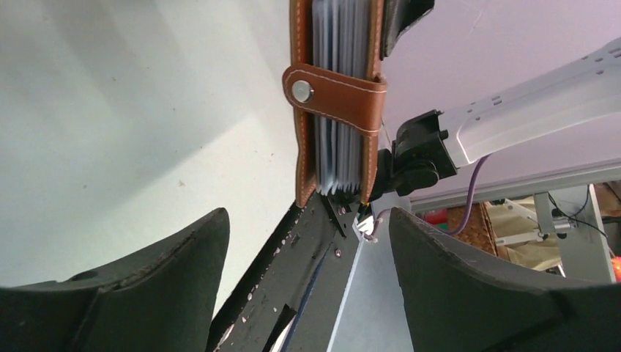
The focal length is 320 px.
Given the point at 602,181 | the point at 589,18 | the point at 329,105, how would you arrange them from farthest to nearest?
1. the point at 602,181
2. the point at 589,18
3. the point at 329,105

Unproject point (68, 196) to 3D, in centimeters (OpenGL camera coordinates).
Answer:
(-12.2, -0.9, -15.6)

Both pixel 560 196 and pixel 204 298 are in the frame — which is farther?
pixel 560 196

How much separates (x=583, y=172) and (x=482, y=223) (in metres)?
0.211

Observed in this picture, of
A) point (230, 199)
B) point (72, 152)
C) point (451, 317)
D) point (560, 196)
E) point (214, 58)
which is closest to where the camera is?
point (451, 317)

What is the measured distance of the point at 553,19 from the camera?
547mm

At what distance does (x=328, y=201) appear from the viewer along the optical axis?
1.265 ft

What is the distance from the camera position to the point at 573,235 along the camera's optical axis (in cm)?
83.1

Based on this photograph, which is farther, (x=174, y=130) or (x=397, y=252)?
(x=174, y=130)

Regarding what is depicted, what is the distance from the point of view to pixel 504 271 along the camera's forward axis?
7.4 centimetres

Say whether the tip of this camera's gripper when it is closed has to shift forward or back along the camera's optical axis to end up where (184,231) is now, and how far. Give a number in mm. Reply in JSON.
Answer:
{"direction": "back", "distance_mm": 39}

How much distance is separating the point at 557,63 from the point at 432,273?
68.2 centimetres

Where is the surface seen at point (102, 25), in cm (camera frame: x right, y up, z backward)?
(-12.9, 9.4, -19.2)

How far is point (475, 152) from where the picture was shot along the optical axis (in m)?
0.366

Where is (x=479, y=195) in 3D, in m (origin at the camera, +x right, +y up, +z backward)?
(0.383, -0.042, -0.717)

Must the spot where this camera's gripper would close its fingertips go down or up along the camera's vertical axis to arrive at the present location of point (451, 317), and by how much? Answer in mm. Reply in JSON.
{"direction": "down", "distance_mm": 18}

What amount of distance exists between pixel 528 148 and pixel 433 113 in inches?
14.75

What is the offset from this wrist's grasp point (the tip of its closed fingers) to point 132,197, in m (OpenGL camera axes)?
(-0.105, 0.006, -0.036)

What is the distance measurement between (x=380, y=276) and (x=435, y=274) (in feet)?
1.417

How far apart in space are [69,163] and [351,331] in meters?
0.331

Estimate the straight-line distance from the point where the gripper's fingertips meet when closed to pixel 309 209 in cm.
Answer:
20.7

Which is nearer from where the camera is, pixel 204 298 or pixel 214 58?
pixel 204 298

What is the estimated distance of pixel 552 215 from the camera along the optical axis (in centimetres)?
81.6

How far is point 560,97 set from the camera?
1.018ft

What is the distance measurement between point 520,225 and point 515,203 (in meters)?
0.104

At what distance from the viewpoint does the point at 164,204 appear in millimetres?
202

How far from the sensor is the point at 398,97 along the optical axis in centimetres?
70.4
